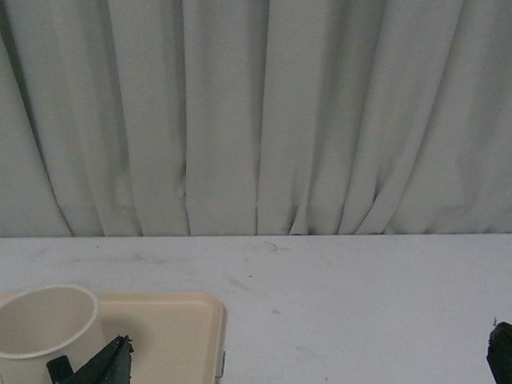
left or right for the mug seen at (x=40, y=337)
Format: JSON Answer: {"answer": "left"}
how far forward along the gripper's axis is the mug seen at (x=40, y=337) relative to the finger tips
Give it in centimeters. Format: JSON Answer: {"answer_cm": 24.9}
